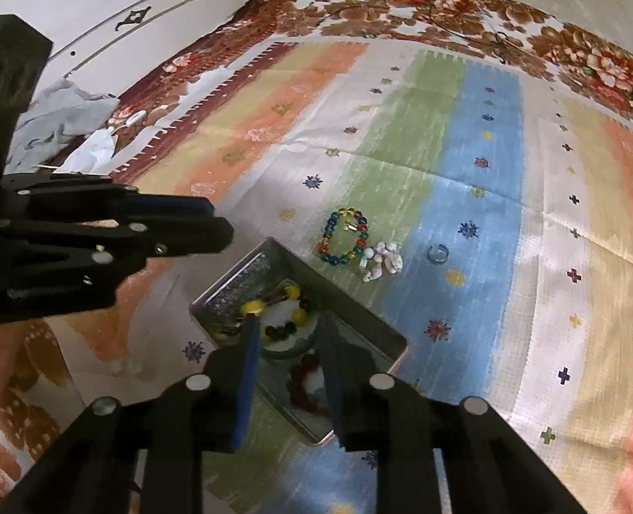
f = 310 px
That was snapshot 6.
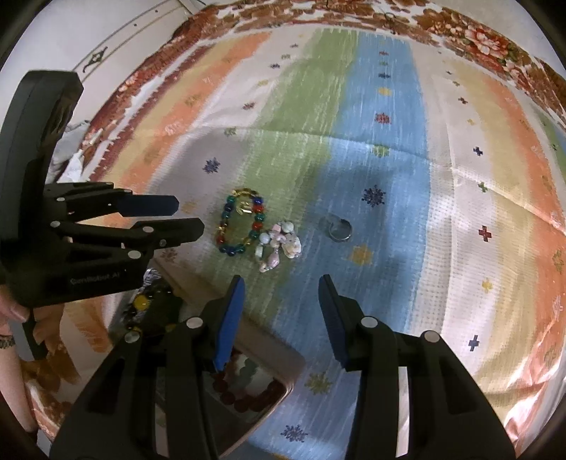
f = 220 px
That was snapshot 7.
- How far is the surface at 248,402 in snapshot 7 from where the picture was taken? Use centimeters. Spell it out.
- fourteen centimetres
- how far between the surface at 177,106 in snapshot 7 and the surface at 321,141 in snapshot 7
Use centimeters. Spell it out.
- thirty centimetres
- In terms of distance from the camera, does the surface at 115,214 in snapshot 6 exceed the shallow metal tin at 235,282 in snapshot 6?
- no
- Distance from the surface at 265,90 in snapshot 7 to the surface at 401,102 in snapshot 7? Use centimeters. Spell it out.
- twenty centimetres
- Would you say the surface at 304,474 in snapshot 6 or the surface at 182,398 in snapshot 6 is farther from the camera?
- the surface at 304,474 in snapshot 6
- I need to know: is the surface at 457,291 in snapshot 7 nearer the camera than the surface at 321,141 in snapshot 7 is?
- yes
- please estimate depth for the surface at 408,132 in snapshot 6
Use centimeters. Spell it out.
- forty centimetres
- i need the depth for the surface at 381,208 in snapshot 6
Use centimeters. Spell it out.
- thirty-four centimetres
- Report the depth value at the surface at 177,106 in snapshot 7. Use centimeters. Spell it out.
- thirty-three centimetres
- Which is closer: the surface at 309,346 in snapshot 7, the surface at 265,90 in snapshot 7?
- the surface at 309,346 in snapshot 7
